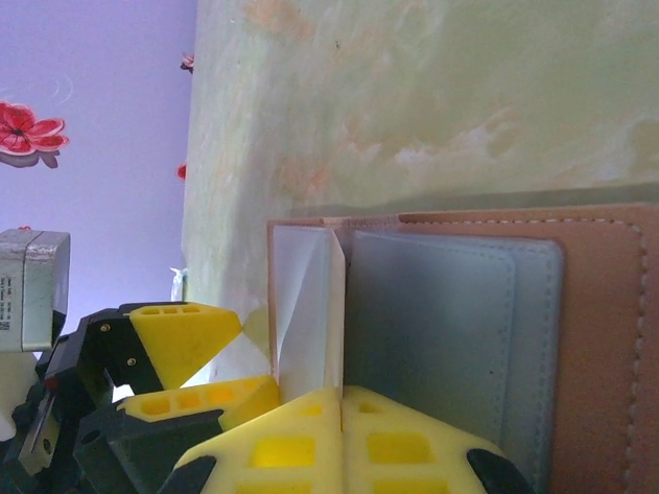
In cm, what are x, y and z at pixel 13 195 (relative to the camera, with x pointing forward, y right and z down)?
(56.9, -44.5, -7.2)

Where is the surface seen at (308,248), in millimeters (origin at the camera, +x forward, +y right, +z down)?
(150, -8, 0)

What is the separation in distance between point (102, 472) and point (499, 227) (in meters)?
0.148

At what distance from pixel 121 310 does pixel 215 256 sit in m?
0.117

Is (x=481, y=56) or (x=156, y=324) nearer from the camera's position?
(x=481, y=56)

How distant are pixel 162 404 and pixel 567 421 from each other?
14.0 cm

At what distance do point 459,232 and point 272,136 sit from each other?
0.161 m

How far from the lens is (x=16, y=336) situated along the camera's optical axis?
0.154 m

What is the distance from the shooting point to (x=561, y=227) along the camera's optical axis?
0.217 ft

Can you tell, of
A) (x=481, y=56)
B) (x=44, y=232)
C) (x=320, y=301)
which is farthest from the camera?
(x=44, y=232)

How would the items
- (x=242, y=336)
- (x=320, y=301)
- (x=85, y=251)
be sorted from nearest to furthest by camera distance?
(x=320, y=301)
(x=242, y=336)
(x=85, y=251)

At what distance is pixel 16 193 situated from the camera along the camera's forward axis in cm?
57.1

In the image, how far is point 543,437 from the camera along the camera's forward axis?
66mm

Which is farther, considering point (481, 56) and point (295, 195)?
point (295, 195)

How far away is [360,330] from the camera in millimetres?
122

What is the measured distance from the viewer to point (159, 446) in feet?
0.452

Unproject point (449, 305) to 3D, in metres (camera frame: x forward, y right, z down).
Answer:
(0.088, 0.026, 0.013)

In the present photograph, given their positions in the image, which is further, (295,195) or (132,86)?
(132,86)

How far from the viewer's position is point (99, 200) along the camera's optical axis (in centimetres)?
61.5

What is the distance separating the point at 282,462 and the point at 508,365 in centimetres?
4.4

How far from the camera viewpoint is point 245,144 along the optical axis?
27.7cm

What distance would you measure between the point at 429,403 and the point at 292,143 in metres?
0.139

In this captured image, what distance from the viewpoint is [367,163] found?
0.431 ft
